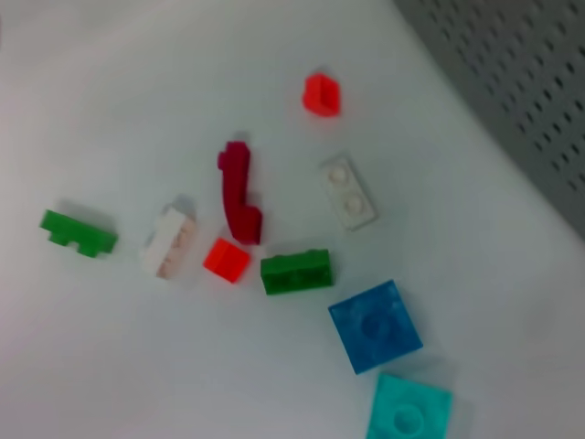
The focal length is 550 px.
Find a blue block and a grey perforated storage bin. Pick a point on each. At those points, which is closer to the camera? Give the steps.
Blue block: at (375, 326), depth ≈ 24.6 cm
Grey perforated storage bin: at (513, 54), depth ≈ 19.1 cm
Depths: 19.1 < 24.6
Closer to the camera: grey perforated storage bin
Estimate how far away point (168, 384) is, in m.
0.258
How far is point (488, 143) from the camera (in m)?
0.266
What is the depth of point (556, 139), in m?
0.207
